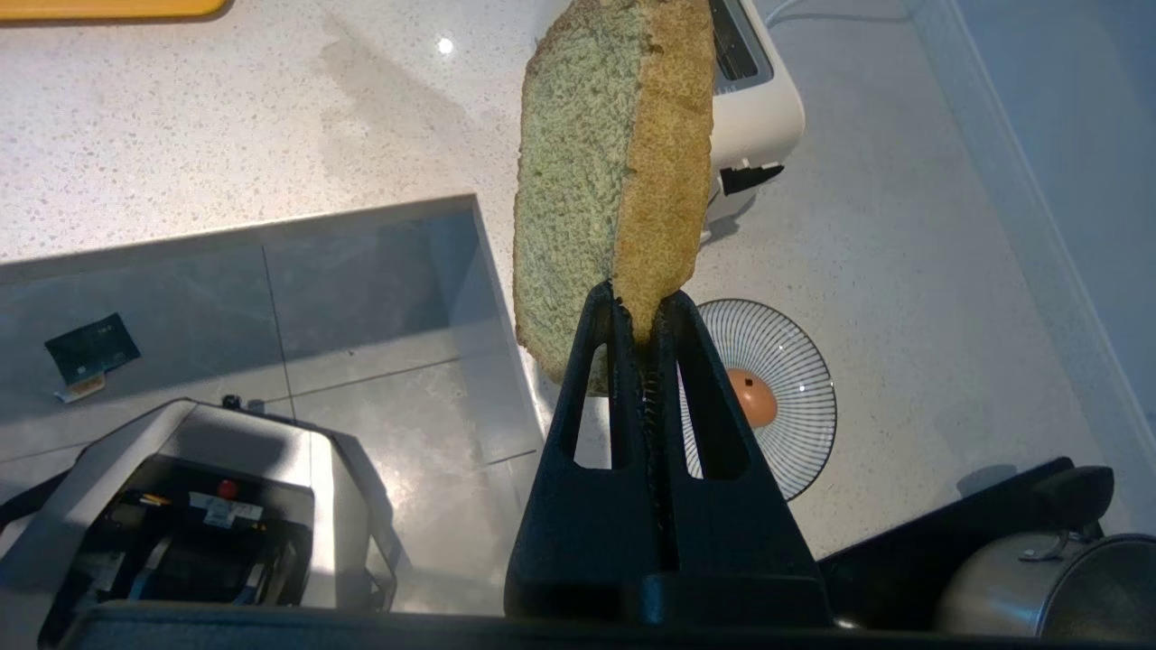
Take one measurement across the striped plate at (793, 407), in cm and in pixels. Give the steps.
Physical span ~ 16.4 cm
Edges: (746, 300), (821, 470)
Span in the image = sqrt((821 - 746)**2 + (470 - 300)**2) = 186 px
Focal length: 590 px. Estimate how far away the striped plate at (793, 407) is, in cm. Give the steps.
Depth = focal length * physical span / span in the image = 590 * 16.4 / 186 = 52.0 cm
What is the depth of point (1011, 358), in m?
0.632
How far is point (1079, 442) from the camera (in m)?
0.628
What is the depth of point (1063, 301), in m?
0.644
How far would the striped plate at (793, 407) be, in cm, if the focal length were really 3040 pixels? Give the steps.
Depth = focal length * physical span / span in the image = 3040 * 16.4 / 186 = 268.0 cm
